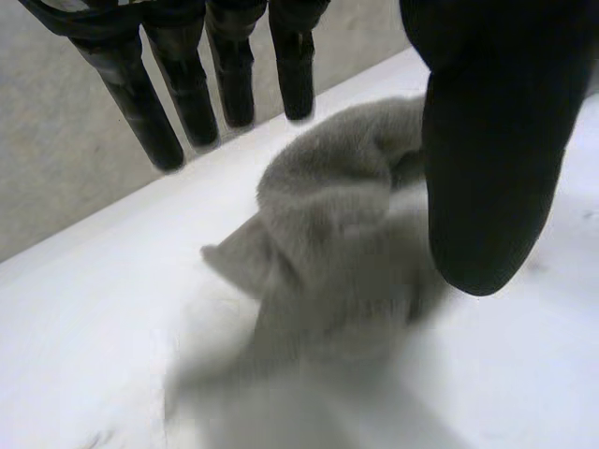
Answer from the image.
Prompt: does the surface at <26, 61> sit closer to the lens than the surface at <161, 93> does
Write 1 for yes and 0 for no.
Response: 1

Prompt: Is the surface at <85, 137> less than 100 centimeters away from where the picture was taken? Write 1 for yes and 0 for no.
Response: 1

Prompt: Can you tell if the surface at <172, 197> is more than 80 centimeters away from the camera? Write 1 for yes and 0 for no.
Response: 0

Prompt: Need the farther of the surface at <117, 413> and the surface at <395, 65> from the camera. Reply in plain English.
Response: The surface at <395, 65> is further.

